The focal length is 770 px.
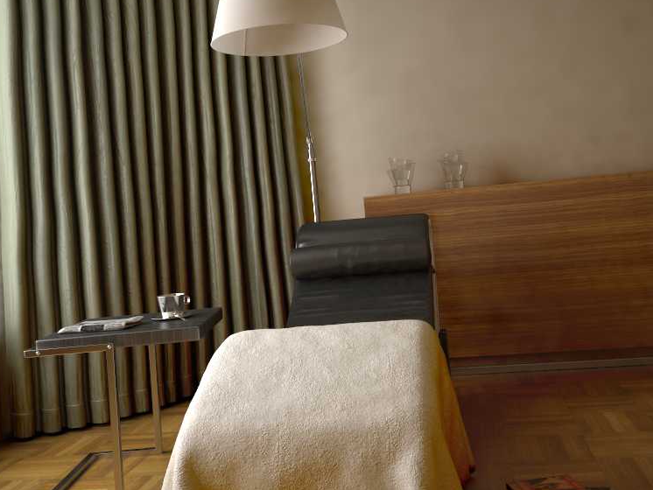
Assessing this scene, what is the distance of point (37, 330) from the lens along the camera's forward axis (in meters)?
3.41

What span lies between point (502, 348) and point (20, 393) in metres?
2.18

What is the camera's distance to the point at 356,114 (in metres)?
4.29

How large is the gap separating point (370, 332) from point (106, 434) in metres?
1.67

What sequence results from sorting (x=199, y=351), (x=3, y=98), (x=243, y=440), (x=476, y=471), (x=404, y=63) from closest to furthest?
1. (x=243, y=440)
2. (x=476, y=471)
3. (x=3, y=98)
4. (x=199, y=351)
5. (x=404, y=63)

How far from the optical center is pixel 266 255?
4.03 m

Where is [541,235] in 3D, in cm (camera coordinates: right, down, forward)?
(103, -5, 374)

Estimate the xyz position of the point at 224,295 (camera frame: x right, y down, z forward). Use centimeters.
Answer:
(-51, 25, 393)

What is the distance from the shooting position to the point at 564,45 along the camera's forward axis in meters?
4.09

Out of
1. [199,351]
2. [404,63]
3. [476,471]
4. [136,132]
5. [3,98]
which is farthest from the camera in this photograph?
[404,63]

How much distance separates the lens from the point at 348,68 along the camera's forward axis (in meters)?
4.28

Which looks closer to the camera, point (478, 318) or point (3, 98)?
point (3, 98)

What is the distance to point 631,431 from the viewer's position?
108 inches

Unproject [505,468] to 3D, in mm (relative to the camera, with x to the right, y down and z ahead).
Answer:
(555, 686, 2510)

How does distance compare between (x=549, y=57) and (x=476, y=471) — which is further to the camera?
(x=549, y=57)

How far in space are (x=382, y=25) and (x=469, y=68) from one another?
542 mm

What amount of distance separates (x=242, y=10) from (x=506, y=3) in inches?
90.3

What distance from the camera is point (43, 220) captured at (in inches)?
132

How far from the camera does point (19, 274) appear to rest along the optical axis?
10.9 feet

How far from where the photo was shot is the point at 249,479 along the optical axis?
182 cm

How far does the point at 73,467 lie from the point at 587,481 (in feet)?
5.84

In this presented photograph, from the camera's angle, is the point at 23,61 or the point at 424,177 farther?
the point at 424,177

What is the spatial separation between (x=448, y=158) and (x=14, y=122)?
2.06 m
